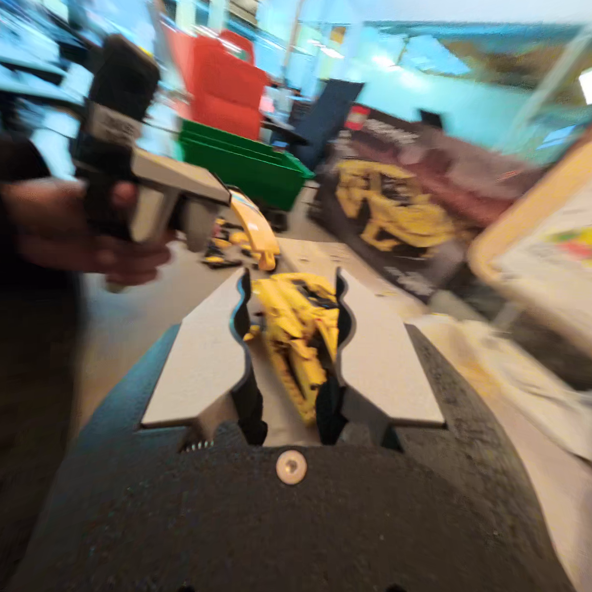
Report the depth value at the point at 347,86. Answer in m. Reply in plain English. The point at 347,86 sits about 1.244 metres away.
How far does the point at 423,373 lie from the point of view of this shot? Answer in m. Reply in plain English. 0.073 metres from the camera.
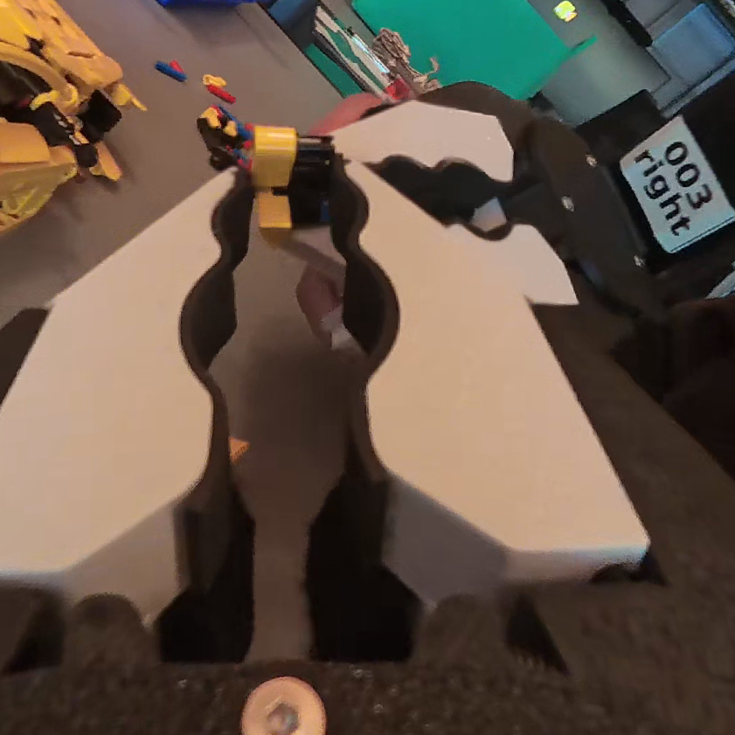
Report the depth value at the point at 254,52. Answer in m. Reply in plain English. The point at 254,52 sits about 0.589 metres away.
How far does the point at 670,345 lie from the point of view of this shot? Answer in m. Reply in plain English. 0.425 metres from the camera.
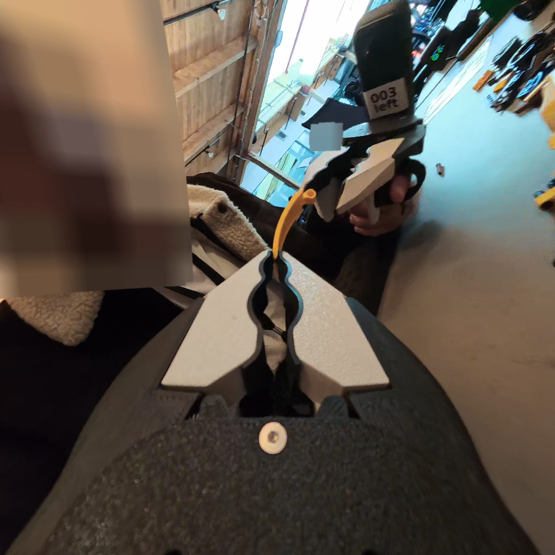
Report the depth value at the point at 425,356. Answer in m. Reply in plain English. The point at 425,356 sits about 0.161 metres away.
How far does the point at 18,447 lie from the point of view of this shot? Answer in m. Reply in plain English. 0.229 metres from the camera.
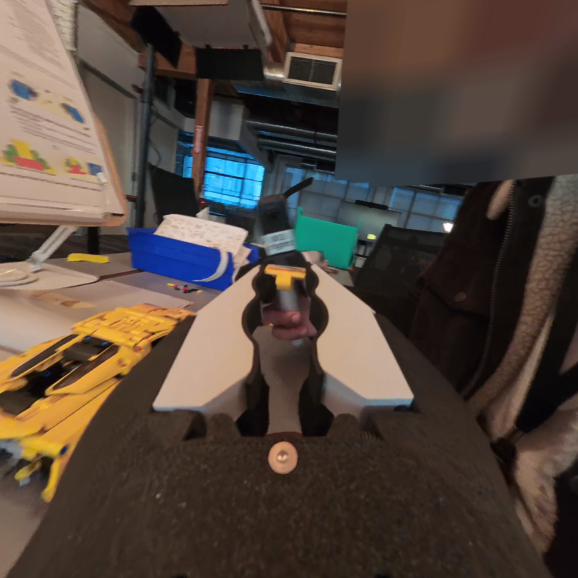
Report the depth value at the point at 36,104. Answer in m. Reply in plain English. The point at 36,104 sits about 0.384 metres away.
How far does the point at 192,297 lie from the point of view of this shot? Answer in m. Reply in plain English. 0.520 metres from the camera.
